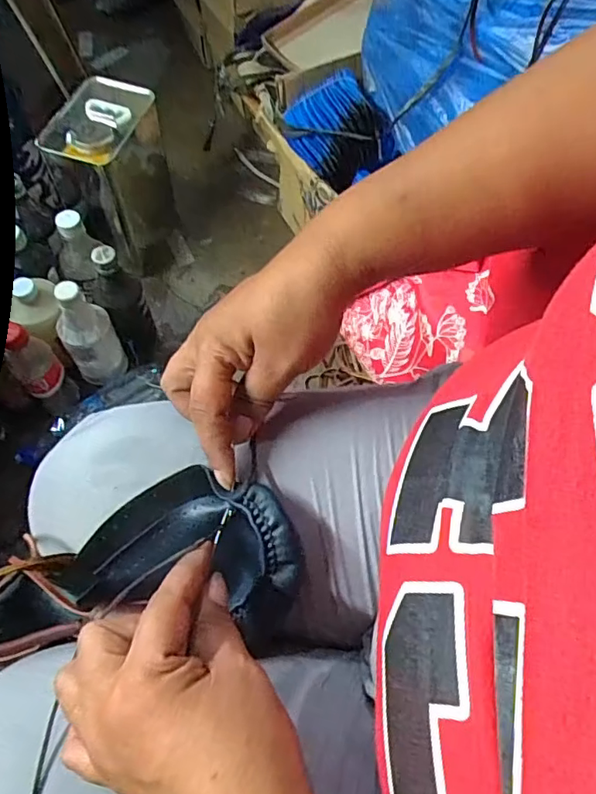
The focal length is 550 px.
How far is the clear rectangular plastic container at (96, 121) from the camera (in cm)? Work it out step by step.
Endpoints: (37, 143), (154, 94)
Physical size ~ 17.3 cm
Apparent size = sqrt((154 - 37)**2 + (143 - 94)**2) = 127 px
Distance from the camera = focal length * physical size / apparent size = 550 * 17.3 / 127 = 74.9 cm
